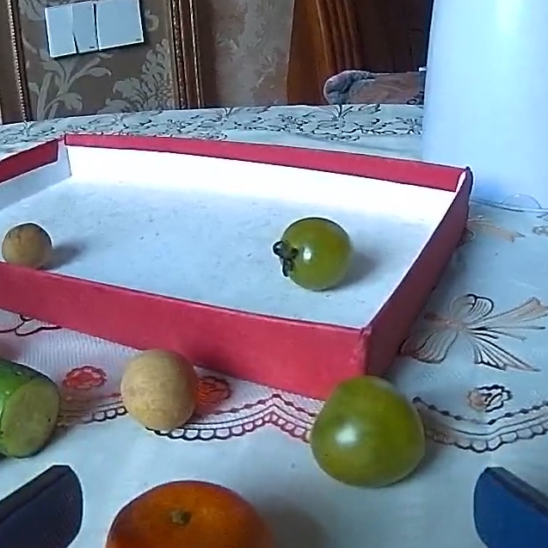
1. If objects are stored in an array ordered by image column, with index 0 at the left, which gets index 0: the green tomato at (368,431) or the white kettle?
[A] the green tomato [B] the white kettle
A
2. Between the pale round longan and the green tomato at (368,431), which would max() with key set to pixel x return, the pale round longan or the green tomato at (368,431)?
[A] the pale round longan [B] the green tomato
B
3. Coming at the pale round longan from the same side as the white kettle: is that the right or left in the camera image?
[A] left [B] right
B
